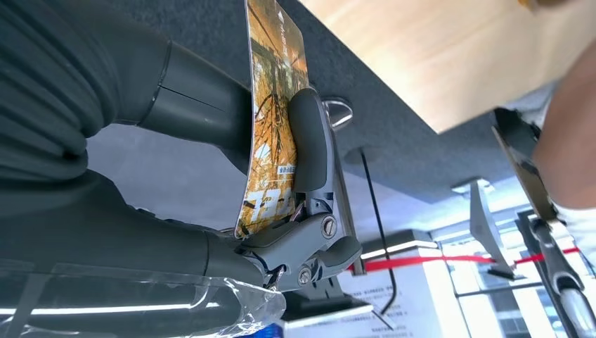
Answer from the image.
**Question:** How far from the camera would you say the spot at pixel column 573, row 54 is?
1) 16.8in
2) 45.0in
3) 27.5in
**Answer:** 1

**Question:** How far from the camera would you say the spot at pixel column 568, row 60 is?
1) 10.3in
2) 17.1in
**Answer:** 2

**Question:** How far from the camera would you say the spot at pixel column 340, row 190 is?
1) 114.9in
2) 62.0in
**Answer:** 2

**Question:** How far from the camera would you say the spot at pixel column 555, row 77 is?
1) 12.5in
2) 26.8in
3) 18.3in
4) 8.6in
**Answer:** 3

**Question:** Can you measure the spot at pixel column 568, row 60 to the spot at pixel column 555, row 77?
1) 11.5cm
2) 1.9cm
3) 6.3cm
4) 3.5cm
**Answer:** 4

